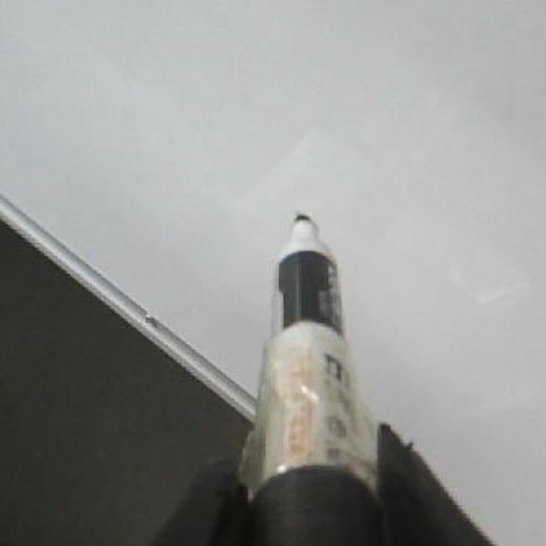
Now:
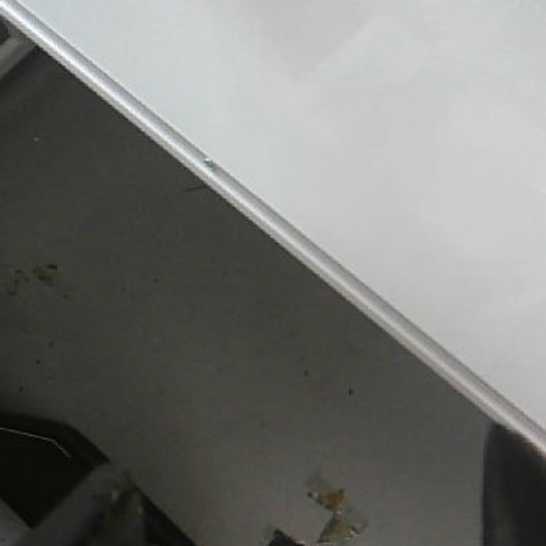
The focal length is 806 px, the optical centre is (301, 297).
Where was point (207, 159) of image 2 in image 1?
[147, 315]
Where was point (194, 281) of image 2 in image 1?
[142, 390]
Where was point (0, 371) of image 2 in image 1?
out of view
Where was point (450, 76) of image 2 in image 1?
[379, 259]
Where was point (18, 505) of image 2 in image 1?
out of view
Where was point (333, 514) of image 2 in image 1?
out of view
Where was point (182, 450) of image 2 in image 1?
out of view
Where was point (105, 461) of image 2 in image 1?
out of view
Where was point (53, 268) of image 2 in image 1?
out of view
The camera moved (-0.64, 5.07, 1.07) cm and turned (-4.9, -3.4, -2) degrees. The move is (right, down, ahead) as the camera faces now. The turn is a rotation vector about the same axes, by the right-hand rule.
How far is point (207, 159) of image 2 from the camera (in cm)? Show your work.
In image 1: (147, 315)
Lens distortion: small
Corrected for the turn = (147, 315) rotated by (4.9, 3.4, 2) degrees = (197, 242)
Disparity in y = 242 - 159 = 83 px
Pixels from centre = 242 - 297 = -55 px
Depth = (focal length * move down - pixels from centre * move ahead) / disparity = (806 * 5.07 - (-55) * 1.07) / 83 = (4086.42 - (-58.85)) / 83 = 4145.27 / 83 = 49.9 cm
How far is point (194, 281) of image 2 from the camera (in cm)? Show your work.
In image 1: (142, 390)
Lens distortion: small
Corrected for the turn = (142, 390) rotated by (4.9, 3.4, 2) degrees = (190, 315)
Disparity in y = 315 - 281 = 34 px
Pixels from centre = 315 - 297 = 18 px
Depth = (focal length * move down - pixels from centre * move ahead) / disparity = (806 * 5.07 - 18 * 1.07) / 34 = (4086.42 - 19.26) / 34 = 4067.16 / 34 = 119.6 cm
